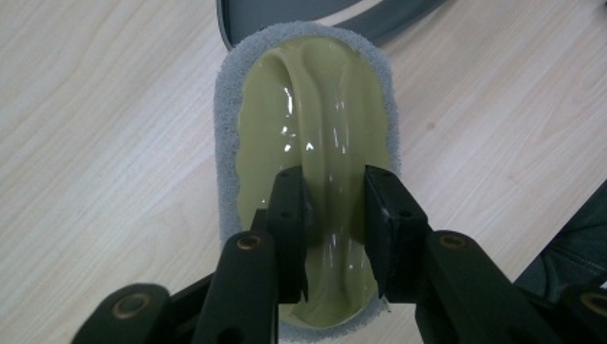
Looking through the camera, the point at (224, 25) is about 207 mm away.
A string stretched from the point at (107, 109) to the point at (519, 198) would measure 321 mm.
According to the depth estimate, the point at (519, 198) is 258 mm from the camera.
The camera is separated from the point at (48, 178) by 209 mm.
